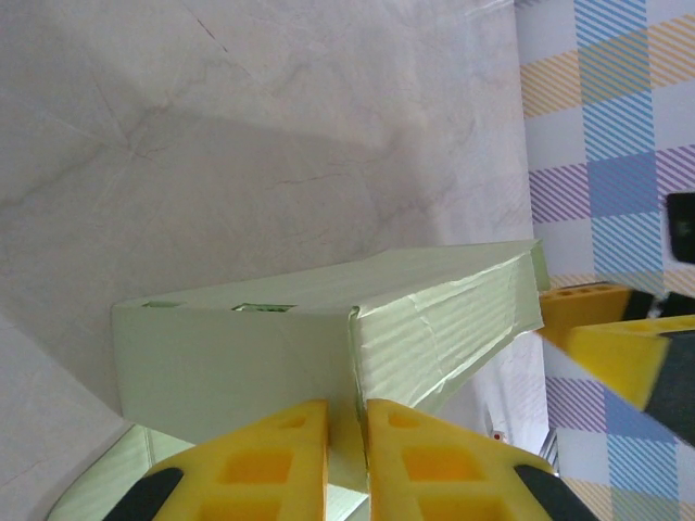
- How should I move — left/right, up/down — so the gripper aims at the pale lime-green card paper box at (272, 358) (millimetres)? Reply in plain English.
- Slide 17 mm left and 7 mm up.
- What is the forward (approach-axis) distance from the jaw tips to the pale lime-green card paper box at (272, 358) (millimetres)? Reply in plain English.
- Close to 13 mm.
